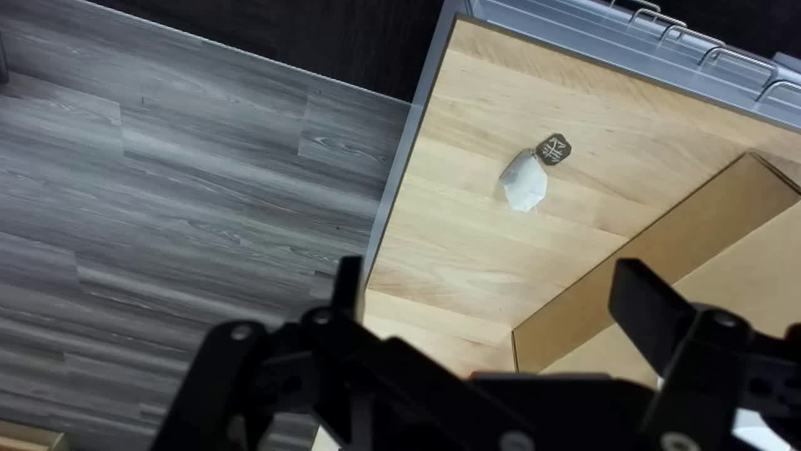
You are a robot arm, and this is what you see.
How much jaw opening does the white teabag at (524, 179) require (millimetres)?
42mm
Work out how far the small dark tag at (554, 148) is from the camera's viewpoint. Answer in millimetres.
437mm
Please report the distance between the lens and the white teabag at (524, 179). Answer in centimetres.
42cm
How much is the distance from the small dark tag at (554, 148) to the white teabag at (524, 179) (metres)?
0.05m
